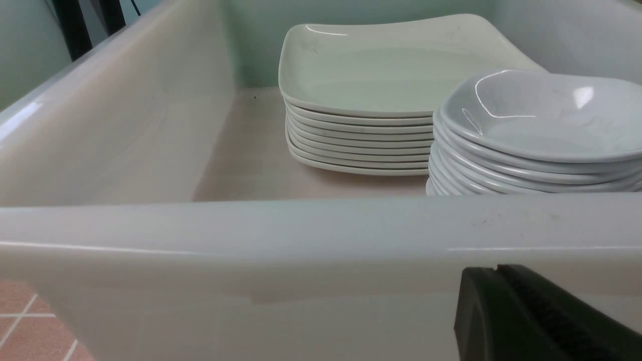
From the viewpoint, the white tub at <301, 226> is farther than the spot at <509, 337> by approximately fifty-one millimetres.
